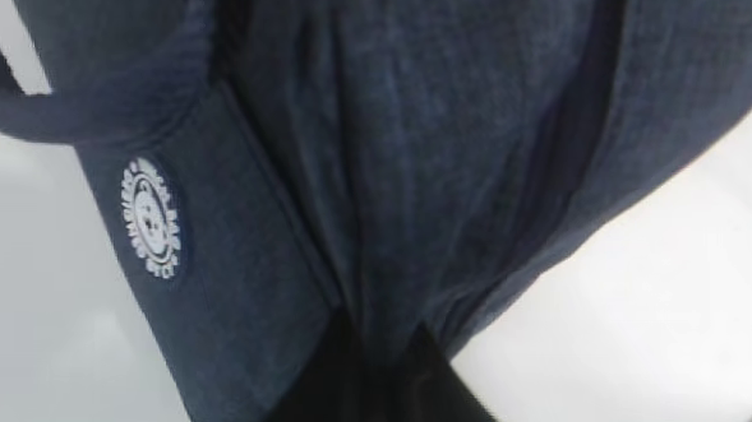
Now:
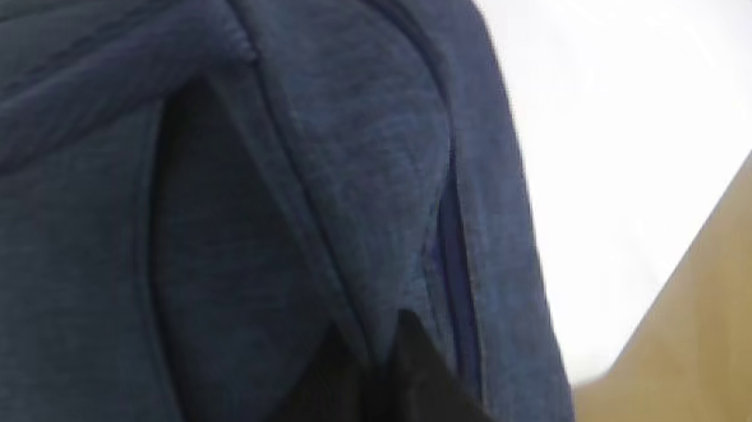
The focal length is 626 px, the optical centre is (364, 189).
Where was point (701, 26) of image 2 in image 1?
out of view
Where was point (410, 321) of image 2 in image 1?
on the gripper
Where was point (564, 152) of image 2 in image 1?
out of view
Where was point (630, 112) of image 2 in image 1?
out of view
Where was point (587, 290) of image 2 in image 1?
out of view
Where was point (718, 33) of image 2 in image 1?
out of view
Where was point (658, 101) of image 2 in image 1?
out of view
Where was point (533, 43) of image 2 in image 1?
out of view
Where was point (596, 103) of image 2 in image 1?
out of view
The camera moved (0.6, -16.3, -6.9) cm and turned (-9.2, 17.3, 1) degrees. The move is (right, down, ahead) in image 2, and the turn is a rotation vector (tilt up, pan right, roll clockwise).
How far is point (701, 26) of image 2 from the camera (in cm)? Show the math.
Match in image 1: out of view, so can't triangulate
Depth ≈ 61.7 cm
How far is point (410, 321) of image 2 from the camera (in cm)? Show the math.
Match in image 1: it moves with the camera, so can't triangulate
Depth ≈ 11.0 cm
